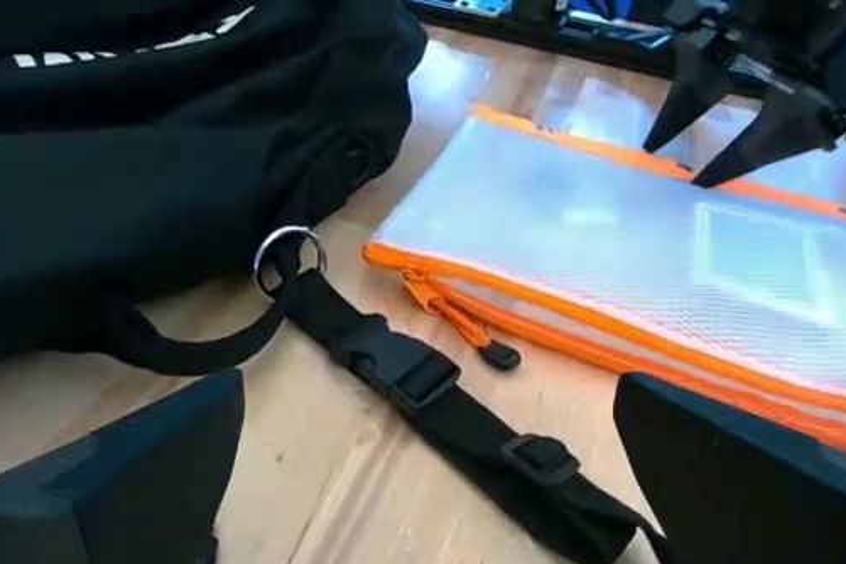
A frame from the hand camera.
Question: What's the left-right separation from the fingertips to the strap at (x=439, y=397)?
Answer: Right 0.6 inches

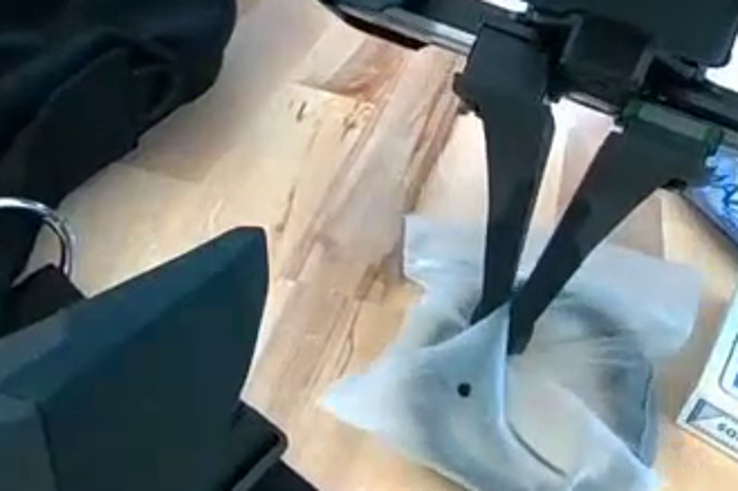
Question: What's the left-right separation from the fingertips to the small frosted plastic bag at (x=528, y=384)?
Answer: Right 0.5 inches

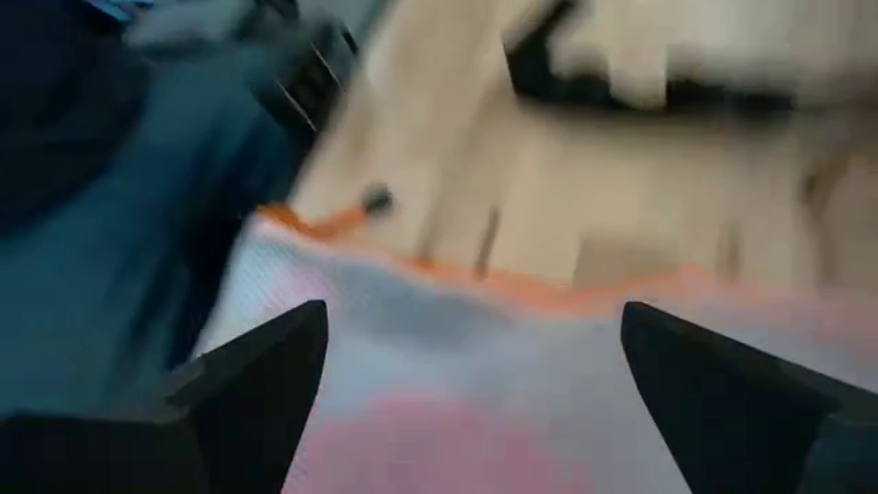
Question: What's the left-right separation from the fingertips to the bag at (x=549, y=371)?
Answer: Right 1.5 inches

